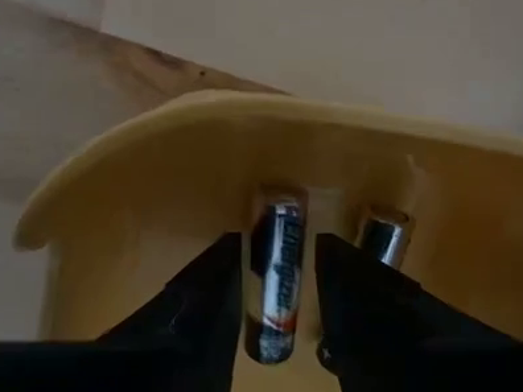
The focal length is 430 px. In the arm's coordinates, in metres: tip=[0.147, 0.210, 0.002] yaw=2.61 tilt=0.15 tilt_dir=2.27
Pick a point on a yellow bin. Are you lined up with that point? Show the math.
Yellow bin: at (211, 159)
Where the gripper would land: (281, 245)
Offset right in the picture ≈ -0.017 m
Offset up in the picture ≈ 0.021 m
Picture right, in the arm's axes = (cos(yaw), sin(yaw)) = (cos(2.61), sin(2.61)) = (-0.862, 0.507)
Picture up, in the arm's axes = (-sin(yaw), cos(yaw)) = (-0.507, -0.862)
Move = offset right × picture right + offset up × picture up = -0.017 × (-0.862, 0.507) + 0.021 × (-0.507, -0.862) = (0.004, -0.027) m
Goal = tip + move = (0.147, 0.210) + (0.004, -0.027) = (0.151, 0.183) m
Distance to move = √(0.004² + (-0.027)²) = 0.027 m
Lined up (within 0.02 m)? 0.027 ≥ 0.02, so no
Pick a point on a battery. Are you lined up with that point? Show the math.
Battery: at (279, 202)
Where the gripper would land: (281, 245)
Offset right in the picture ≈ -0.003 m
Offset up in the picture ≈ 0.015 m
Picture right, in the arm's axes = (cos(yaw), sin(yaw)) = (cos(2.61), sin(2.61)) = (-0.862, 0.507)
Picture up, in the arm's axes = (-sin(yaw), cos(yaw)) = (-0.507, -0.862)
Move = offset right × picture right + offset up × picture up = -0.003 × (-0.862, 0.507) + 0.015 × (-0.507, -0.862) = (-0.005, -0.014) m
Goal = tip + move = (0.147, 0.210) + (-0.005, -0.014) = (0.142, 0.196) m
Distance to move = √((-0.005)² + (-0.014)²) = 0.015 m
Lined up (within 0.02 m)? 0.015 < 0.02, so yes
